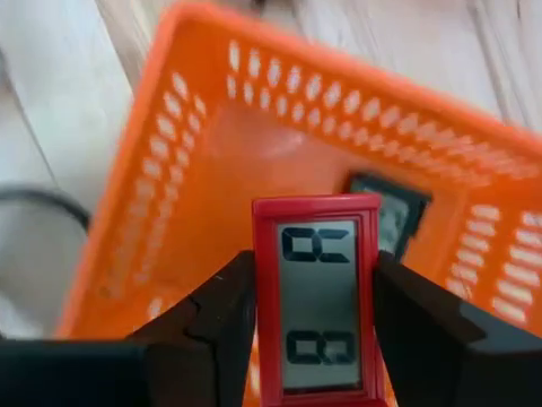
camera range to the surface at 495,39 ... 170 mm
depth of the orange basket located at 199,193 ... 158 mm
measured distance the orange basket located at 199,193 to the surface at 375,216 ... 86 mm
